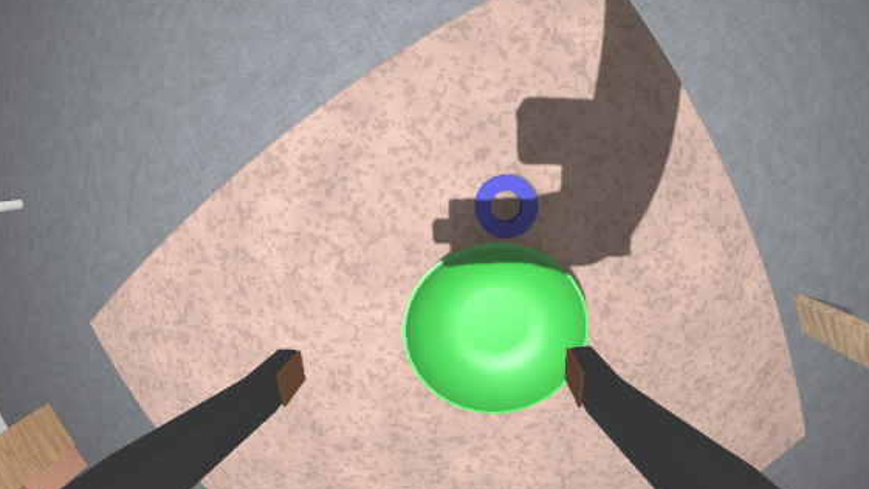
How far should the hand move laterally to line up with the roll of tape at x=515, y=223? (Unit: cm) 6.2cm right
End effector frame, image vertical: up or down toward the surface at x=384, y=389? Down
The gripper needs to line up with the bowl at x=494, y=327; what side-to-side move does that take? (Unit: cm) 4.4cm right
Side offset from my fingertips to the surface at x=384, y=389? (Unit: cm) 8.6cm left
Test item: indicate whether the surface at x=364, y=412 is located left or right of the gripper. Left
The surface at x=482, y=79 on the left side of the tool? No
